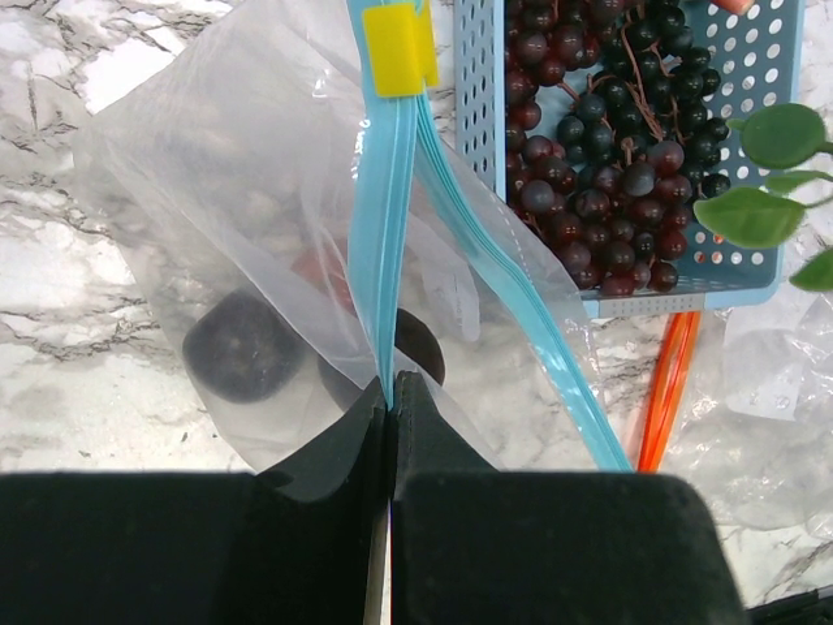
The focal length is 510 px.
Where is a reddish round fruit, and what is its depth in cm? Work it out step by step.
Location: (667, 156)
Edge pixels: (656, 145), (678, 170)
Size in the image = sqrt((678 - 656)**2 + (170 - 145)**2) = 33 px
Real size ~ 2.0 cm
Distance = focal length * real size / size in the image = 510 * 2.0 / 33 = 30.9 cm
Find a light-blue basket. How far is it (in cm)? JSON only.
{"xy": [756, 46], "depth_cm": 33.3}
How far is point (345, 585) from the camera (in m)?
0.060
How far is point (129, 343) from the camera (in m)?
0.302
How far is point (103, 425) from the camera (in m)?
0.304
